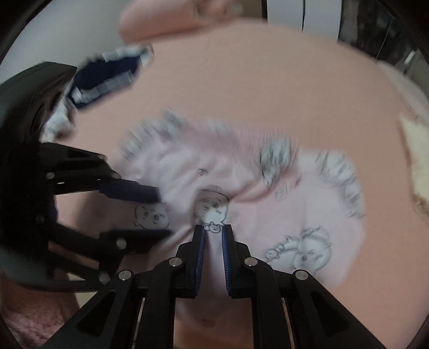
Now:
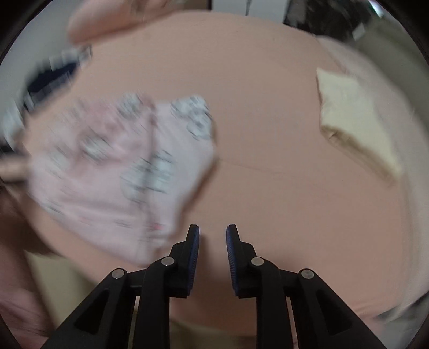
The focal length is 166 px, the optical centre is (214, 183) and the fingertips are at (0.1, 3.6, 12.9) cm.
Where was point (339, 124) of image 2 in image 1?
[425, 192]
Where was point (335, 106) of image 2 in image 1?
[425, 170]
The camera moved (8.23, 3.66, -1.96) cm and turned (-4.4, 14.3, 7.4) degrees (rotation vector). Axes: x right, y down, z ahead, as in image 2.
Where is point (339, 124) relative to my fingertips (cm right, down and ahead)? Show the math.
Match in image 1: (425, 192)
Lens distortion: too large to triangulate
Depth by eye ≈ 18.5 cm
Right of the camera ≈ 18.8 cm
Down from the camera ≈ -8.9 cm
From the fingertips = (right, down, depth) - fingertips = (18.8, -8.9, 18.5) - (0.1, 3.6, 12.9) = (18.7, -12.5, 5.6) cm
Between the fingers? no
